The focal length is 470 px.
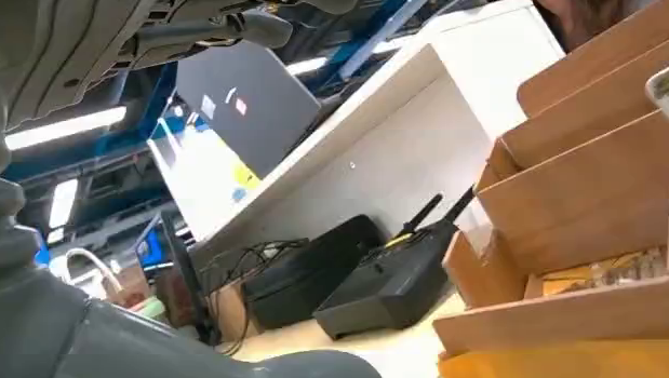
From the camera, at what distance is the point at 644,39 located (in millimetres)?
216

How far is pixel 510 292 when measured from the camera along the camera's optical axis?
222 mm

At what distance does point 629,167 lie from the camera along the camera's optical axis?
18.4cm

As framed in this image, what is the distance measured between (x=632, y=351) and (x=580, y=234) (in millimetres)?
84

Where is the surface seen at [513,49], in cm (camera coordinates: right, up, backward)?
(19.2, 15.0, -49.2)

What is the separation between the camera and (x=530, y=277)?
23.4 centimetres

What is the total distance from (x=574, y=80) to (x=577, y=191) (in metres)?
0.076

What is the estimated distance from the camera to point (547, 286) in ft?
0.721

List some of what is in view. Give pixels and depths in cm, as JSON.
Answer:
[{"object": "box", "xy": [619, 196], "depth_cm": 19.1}]

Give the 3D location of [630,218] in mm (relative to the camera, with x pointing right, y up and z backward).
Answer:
(122, -12, -192)

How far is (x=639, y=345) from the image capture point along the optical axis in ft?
0.428

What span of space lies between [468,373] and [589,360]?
0.168 ft

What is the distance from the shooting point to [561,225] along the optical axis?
21.3 cm

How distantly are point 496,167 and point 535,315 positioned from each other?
0.114 meters

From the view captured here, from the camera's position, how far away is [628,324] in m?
0.130
